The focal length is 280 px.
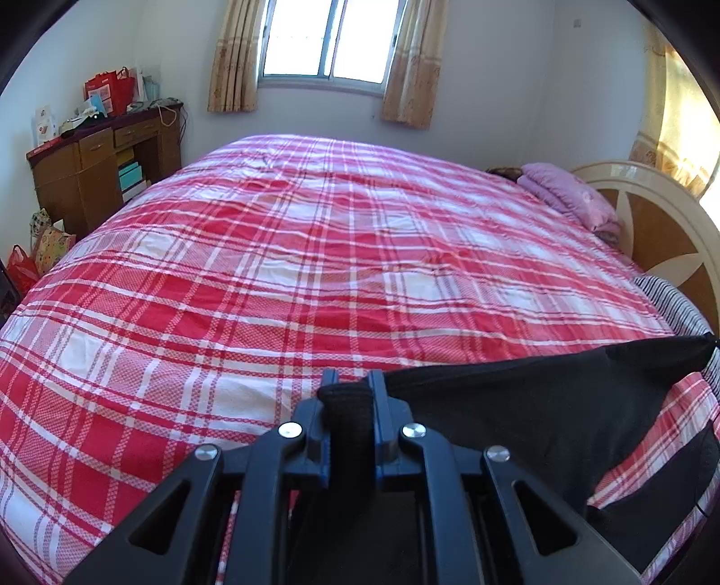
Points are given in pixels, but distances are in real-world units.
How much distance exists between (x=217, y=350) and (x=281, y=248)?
6.65 inches

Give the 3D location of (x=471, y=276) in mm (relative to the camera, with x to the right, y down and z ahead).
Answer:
(170, -43, 362)

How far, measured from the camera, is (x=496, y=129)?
1.680 m

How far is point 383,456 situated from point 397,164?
0.944m

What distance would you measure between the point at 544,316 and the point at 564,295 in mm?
120

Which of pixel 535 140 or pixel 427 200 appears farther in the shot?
pixel 535 140

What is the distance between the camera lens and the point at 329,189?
1.711 feet

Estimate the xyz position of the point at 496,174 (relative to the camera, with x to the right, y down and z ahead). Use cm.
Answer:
(100.6, -92.1, 156.8)

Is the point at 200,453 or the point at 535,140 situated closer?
the point at 200,453

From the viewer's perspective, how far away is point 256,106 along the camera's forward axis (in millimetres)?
1547

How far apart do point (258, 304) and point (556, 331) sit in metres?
0.385

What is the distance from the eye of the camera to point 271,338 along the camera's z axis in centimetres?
22.6

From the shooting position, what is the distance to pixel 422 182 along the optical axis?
69.7 centimetres

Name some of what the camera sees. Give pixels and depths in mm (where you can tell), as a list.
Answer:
- black pants [531, 405]
- wooden desk [104, 171]
- curtained window [328, 40]
- red plaid bed [314, 251]: 340 mm

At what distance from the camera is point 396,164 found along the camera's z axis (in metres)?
0.836

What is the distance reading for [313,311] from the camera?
26.1cm

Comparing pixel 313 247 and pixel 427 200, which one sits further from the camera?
pixel 427 200

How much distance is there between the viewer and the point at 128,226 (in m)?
0.285
